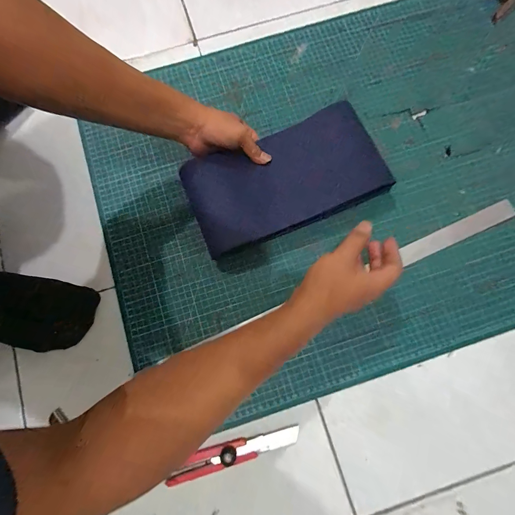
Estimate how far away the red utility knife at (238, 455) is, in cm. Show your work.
Edge pixels: (167, 478), (299, 433)
Physical span across the view ~ 18.5 cm
Apparent span = sqrt((299 - 167)**2 + (478 - 433)**2) = 139 px
Focal length ~ 280 px
Depth = focal length * physical span / apparent span = 280 * 18.5 / 139 = 37.3 cm
